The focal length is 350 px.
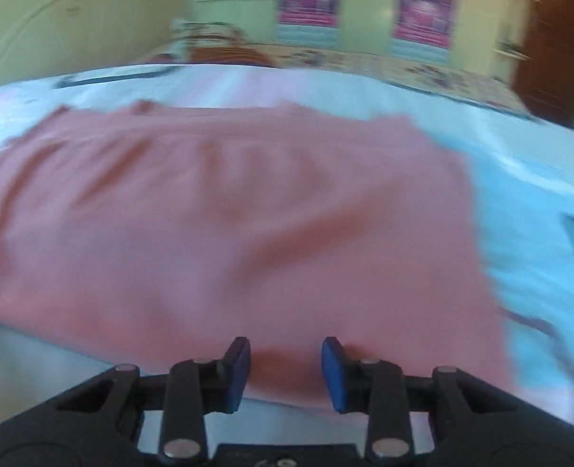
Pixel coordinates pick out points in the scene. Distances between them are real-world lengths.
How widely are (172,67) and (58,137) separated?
9.39 inches

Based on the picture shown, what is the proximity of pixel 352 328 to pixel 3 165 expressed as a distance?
1.329ft

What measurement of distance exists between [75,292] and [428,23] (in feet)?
7.810

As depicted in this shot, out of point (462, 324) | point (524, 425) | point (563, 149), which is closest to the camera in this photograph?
point (524, 425)

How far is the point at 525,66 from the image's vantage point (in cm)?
215.3

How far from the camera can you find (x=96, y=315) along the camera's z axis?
175 mm

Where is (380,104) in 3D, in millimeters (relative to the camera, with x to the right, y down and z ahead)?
(110, -154, 393)

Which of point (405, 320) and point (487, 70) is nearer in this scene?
point (405, 320)

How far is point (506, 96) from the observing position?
4.558 feet

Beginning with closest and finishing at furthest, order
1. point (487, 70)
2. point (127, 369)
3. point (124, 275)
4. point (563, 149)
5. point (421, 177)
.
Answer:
point (127, 369)
point (124, 275)
point (421, 177)
point (563, 149)
point (487, 70)

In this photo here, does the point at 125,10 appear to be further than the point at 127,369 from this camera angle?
Yes

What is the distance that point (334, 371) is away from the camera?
10.8cm

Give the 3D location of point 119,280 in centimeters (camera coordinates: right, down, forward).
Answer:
(-10.0, 2.6, 19.5)

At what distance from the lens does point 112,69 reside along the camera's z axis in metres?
0.526

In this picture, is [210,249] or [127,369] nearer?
[127,369]

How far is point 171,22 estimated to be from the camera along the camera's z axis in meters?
1.732

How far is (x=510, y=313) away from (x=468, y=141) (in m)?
0.224

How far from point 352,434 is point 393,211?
152 millimetres

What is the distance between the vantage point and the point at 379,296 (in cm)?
18.6

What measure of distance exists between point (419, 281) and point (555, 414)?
0.374 ft

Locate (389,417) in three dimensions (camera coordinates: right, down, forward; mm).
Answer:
(21, 38, 64)

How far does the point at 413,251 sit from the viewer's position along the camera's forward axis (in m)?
0.211

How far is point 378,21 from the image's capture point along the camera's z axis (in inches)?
74.71
